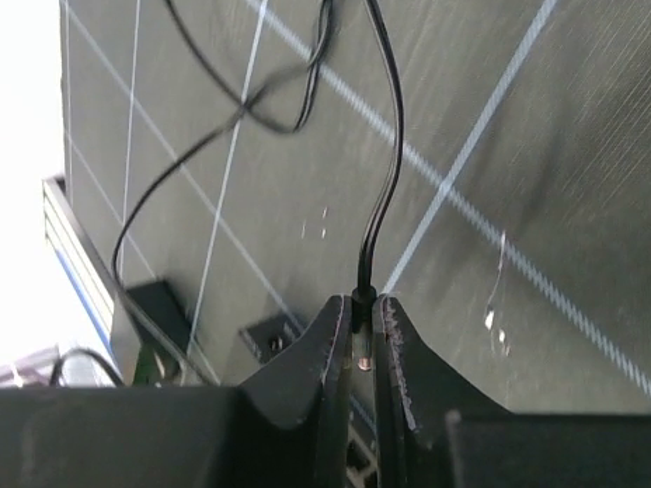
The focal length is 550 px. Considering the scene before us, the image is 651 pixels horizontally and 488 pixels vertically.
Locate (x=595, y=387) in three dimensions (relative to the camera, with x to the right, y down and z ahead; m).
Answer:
(0.069, 0.037, 0.135)

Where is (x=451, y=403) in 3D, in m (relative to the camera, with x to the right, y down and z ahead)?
(0.018, 0.022, 0.076)

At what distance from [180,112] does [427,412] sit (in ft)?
0.791

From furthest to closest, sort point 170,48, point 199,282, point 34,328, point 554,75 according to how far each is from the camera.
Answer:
point 34,328 > point 199,282 > point 170,48 > point 554,75

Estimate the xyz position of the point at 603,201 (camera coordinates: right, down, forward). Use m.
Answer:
(0.064, -0.010, 0.120)

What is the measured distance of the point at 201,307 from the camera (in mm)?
326

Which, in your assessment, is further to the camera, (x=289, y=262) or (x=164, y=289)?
(x=164, y=289)

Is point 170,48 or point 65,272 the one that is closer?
point 170,48

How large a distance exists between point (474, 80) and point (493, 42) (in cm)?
1.1

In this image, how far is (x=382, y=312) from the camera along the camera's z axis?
0.131m

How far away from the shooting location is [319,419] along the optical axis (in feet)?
0.225

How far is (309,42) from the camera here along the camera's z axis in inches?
7.37

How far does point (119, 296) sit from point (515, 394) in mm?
260

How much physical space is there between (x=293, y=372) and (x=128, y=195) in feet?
1.018

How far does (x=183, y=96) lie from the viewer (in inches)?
10.67

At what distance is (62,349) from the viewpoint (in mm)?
680

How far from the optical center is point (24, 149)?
48.8 centimetres

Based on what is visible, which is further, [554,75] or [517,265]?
[517,265]

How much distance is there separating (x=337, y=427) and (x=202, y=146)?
0.664 ft

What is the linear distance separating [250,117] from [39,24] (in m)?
0.280

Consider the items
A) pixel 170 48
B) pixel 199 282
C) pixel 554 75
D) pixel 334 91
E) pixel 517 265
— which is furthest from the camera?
pixel 199 282

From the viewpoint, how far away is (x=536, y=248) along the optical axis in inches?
5.43

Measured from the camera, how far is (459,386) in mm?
84
